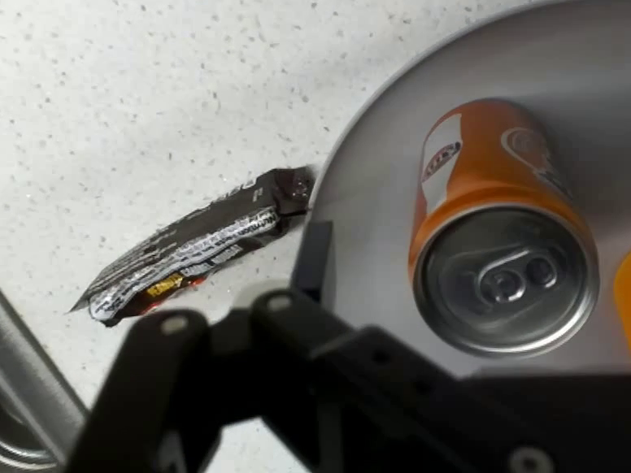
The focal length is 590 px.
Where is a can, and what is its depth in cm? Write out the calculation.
Pixel: (502, 244)
Endpoints: (409, 250), (575, 209)
Span in pixels = sqrt((575 - 409)**2 + (250 - 209)**2) = 171 px
Physical span ~ 4.9 cm
Distance from the camera = focal length * physical span / span in pixels = 590 * 4.9 / 171 = 16.9 cm
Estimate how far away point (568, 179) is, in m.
0.270
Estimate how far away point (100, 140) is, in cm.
28.4
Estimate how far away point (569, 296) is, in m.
0.175
